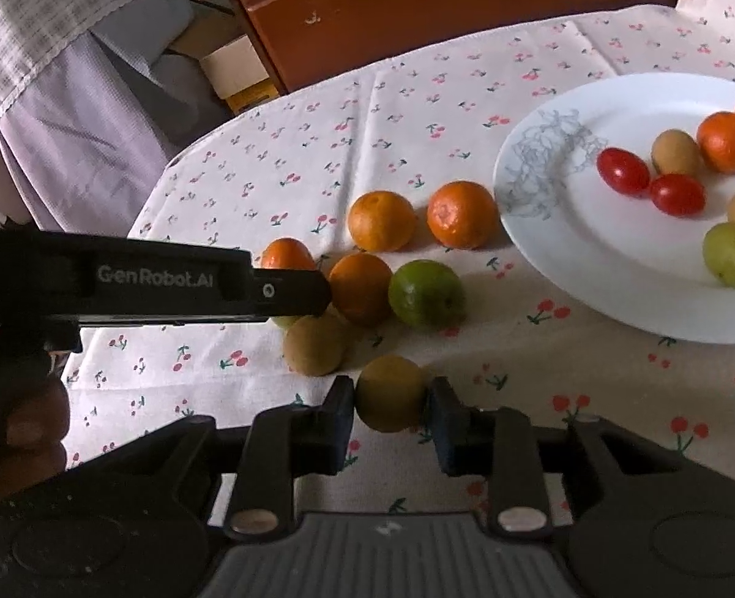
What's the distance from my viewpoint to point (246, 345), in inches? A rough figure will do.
That's 9 inches.

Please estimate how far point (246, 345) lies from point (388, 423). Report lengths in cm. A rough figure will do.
Close to 12 centimetres.

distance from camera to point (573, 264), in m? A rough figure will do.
Depth: 0.17 metres.

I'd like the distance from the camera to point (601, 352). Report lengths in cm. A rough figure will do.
About 15 centimetres.

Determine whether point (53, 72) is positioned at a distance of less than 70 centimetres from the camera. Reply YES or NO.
YES

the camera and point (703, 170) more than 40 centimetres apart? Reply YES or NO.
NO

